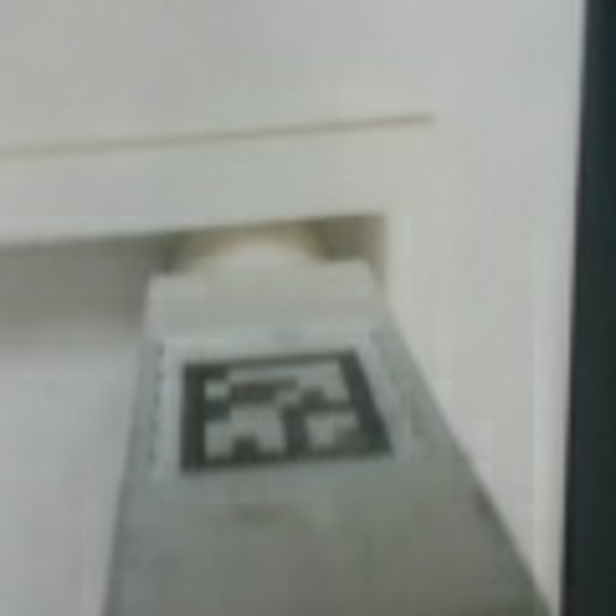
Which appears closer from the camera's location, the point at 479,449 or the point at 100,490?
the point at 479,449

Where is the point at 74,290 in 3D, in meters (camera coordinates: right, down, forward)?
(-0.041, -0.002, 0.138)

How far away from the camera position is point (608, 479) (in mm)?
157

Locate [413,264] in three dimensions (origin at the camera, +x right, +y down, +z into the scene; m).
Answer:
(0.015, -0.003, 0.117)

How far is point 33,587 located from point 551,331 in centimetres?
9.4

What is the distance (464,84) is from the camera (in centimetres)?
11.5

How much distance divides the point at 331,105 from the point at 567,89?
33 mm

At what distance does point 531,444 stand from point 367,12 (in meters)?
0.044

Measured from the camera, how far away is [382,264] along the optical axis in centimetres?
11.8

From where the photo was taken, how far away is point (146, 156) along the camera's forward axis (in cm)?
11.2

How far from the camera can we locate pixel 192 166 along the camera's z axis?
11.3 centimetres

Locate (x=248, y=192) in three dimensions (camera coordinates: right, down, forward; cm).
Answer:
(-0.8, -0.9, 11.4)

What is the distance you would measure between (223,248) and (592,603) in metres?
0.087

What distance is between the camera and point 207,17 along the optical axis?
0.361 feet

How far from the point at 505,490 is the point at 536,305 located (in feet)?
0.054

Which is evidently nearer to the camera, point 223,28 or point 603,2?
point 223,28

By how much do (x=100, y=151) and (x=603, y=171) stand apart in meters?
0.088

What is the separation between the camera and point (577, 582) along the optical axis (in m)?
0.159

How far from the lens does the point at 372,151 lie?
0.115 m

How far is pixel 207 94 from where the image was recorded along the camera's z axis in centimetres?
11.1

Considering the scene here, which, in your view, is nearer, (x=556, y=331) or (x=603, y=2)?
(x=556, y=331)
